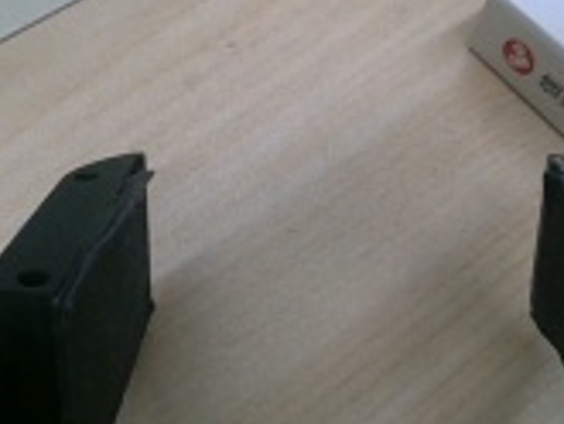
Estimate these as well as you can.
Question: From the camera, how far is pixel (285, 258)? Round it.
Answer: 5 in.

Question: Report the depth value at pixel (528, 46). Round it.
Answer: 5 in.

Question: Calculate the distance from pixel (199, 371) to pixel (220, 53). Round it.
Answer: 2 in.

Question: Which is the closer of the two, pixel (70, 200) or pixel (343, 227)?
Answer: Pixel (70, 200).

Question: i need the depth for pixel (316, 381)
Round it.
Answer: 4 in.

Question: Quick one: pixel (199, 371) or pixel (220, 53), which is farther out from the camera?
Answer: Pixel (220, 53).

